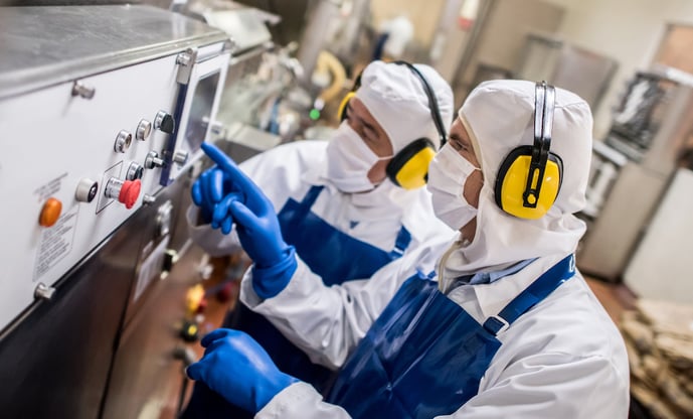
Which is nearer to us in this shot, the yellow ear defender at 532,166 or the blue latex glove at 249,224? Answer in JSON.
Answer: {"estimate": "yellow ear defender"}
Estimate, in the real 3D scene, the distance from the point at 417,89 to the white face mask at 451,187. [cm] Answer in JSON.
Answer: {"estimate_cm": 28.9}
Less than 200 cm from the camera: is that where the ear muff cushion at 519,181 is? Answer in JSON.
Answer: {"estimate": true}
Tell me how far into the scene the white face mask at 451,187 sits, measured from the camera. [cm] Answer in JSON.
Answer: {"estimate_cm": 91.0}
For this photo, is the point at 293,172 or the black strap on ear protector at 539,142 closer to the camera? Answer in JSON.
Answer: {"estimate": "black strap on ear protector at 539,142"}
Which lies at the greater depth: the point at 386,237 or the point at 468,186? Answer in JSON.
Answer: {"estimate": "point at 386,237"}
